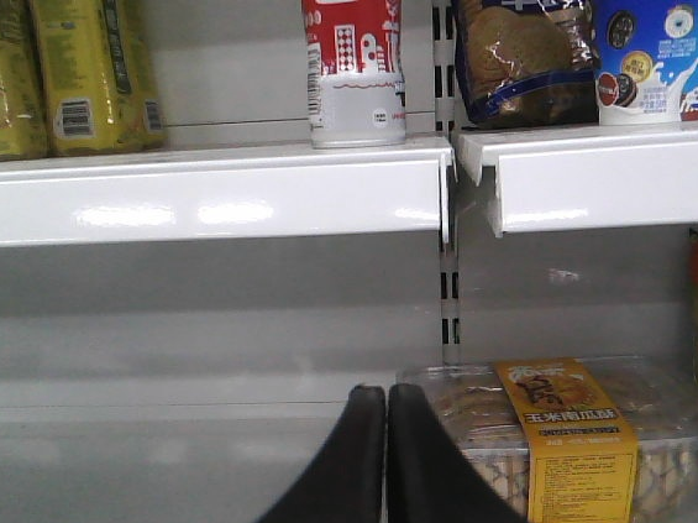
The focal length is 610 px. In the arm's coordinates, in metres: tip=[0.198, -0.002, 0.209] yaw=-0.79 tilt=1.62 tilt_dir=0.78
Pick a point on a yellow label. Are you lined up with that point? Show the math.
Yellow label: pixel (571, 434)
Where the gripper would land, going straight down: below the image
Error right in the image ≈ 0.122 m
Error up in the image ≈ 0.266 m
Image right, in the arm's axes = (cos(yaw), sin(yaw)) = (cos(-0.79), sin(-0.79)) = (0.704, -0.710)
Image up, in the arm's axes = (-sin(yaw), cos(yaw)) = (0.710, 0.704)
Move = error right * image right + error up * image up = 0.122 * (0.704, -0.710) + 0.266 * (0.710, 0.704) = (0.275, 0.101) m
New position = tip + move = (0.198, -0.002) + (0.275, 0.101) = (0.473, 0.099) m
Length of the move = sqrt(0.275^2 + 0.101^2) = 0.293 m
Lined up (within 0.02 m)? 0.293 >= 0.02, so no
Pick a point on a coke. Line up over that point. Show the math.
Coke: pixel (353, 74)
Where the gripper would land, going straight down: below the image
Error right in the image ≈ -0.011 m
Error up in the image ≈ 0.223 m
Image right, in the arm's axes = (cos(yaw), sin(yaw)) = (cos(-0.79), sin(-0.79)) = (0.704, -0.710)
Image up, in the arm's axes = (-sin(yaw), cos(yaw)) = (0.710, 0.704)
Move = error right * image right + error up * image up = -0.011 * (0.704, -0.710) + 0.223 * (0.710, 0.704) = (0.151, 0.165) m
New position = tip + move = (0.198, -0.002) + (0.151, 0.165) = (0.349, 0.163) m
Length of the move = sqrt(0.151^2 + 0.165^2) = 0.224 m
Lined up already (within 0.02 m)? 0.224 >= 0.02, so no
